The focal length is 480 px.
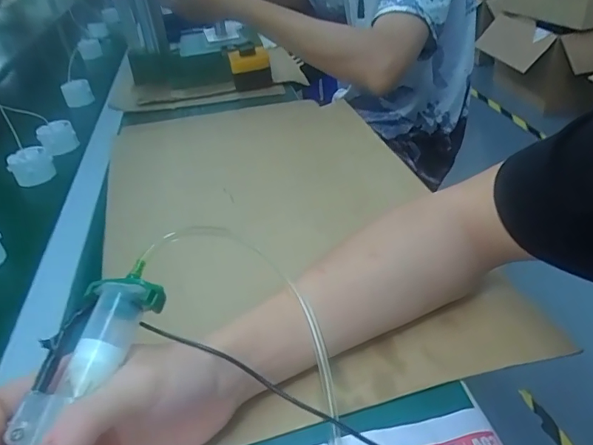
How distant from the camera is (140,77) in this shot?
90.7 cm

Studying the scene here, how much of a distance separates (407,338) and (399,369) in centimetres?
3.2

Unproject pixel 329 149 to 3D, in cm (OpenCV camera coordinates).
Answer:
(4.4, -9.8, 64.8)

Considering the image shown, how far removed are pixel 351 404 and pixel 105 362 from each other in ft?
0.537

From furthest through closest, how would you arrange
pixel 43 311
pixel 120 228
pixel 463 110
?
pixel 463 110, pixel 120 228, pixel 43 311

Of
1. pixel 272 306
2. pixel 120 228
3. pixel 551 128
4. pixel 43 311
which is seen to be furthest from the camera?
pixel 551 128

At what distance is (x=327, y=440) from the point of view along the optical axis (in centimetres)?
30.4

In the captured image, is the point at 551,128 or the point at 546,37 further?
the point at 551,128

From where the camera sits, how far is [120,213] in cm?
78.5

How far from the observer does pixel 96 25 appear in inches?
55.81

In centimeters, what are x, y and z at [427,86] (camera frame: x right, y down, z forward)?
(25.3, -26.3, 92.9)

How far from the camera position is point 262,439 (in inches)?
12.31

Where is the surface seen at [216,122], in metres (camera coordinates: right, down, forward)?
(-0.127, -0.159, 0.762)

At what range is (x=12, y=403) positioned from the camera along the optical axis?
0.252m

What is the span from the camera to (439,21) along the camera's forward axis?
0.743 metres

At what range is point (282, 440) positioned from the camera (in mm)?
310

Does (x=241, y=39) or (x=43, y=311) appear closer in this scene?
(x=43, y=311)

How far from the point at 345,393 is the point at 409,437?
50 millimetres

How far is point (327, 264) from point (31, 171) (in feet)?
1.624

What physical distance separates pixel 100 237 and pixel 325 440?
578 millimetres

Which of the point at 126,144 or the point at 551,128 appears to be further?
the point at 551,128

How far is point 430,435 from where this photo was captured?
0.306 meters

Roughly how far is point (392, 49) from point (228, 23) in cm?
37.3
